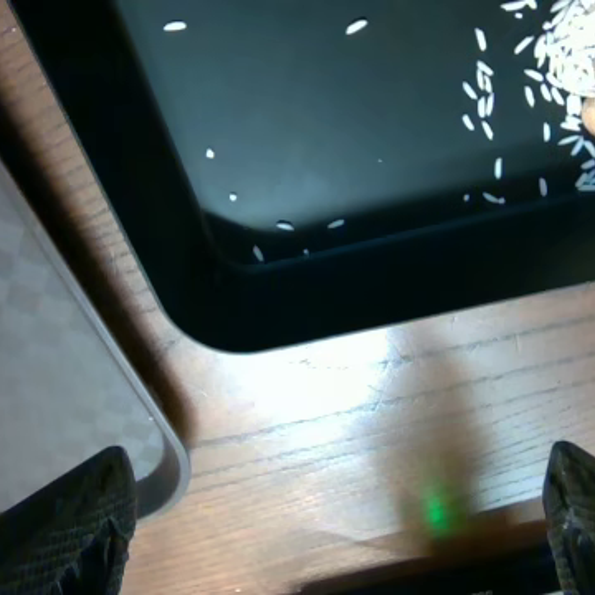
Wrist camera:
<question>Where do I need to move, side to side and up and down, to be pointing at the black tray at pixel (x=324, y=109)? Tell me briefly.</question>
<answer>Just 0.2 centimetres left and 5.3 centimetres up.</answer>
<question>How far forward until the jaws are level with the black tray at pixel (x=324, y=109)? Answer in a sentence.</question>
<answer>That'd be 11.3 centimetres.</answer>
